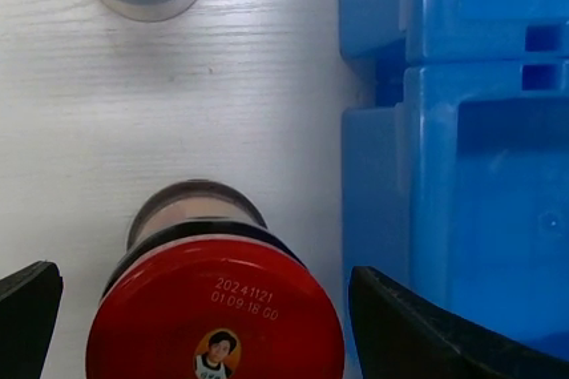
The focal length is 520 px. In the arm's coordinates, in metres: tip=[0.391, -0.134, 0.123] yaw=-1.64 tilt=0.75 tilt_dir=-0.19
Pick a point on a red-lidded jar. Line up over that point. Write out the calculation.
Red-lidded jar: pixel (217, 351)
Spot straight below the gripper: (201, 276)
Gap right in the image ~ 0.002 m
Gap up in the image ~ -0.013 m
Image right, in the arm's axes = (cos(yaw), sin(yaw)) = (cos(-1.64), sin(-1.64)) = (-0.069, -0.998)
Image up, in the arm's axes = (-sin(yaw), cos(yaw)) = (0.998, -0.069)
Move = gap right * image right + gap up * image up = 0.002 * (-0.069, -0.998) + (-0.013) * (0.998, -0.069) = (-0.013, -0.001) m
New position = tip + move = (0.391, -0.134) + (-0.013, -0.001) = (0.378, -0.135) m
Length of the move = sqrt((-0.013)**2 + (-0.001)**2) = 0.013 m
Lined up before the move (within 0.02 m)? 0.013 < 0.02, so yes
